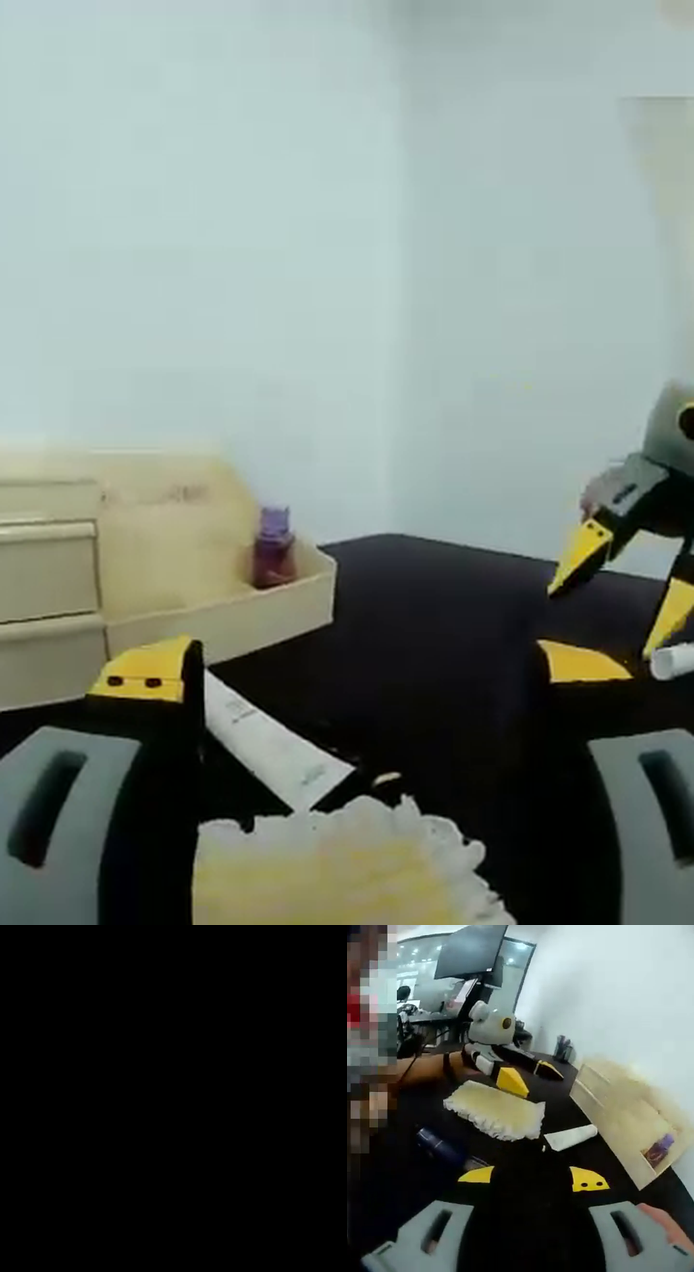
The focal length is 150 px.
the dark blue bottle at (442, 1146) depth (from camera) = 186mm
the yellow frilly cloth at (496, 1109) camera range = 292mm
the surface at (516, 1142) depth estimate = 255mm
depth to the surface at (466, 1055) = 260mm
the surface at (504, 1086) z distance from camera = 198mm
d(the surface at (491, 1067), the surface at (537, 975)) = 1949mm
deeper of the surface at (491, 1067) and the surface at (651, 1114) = The surface at (651, 1114)
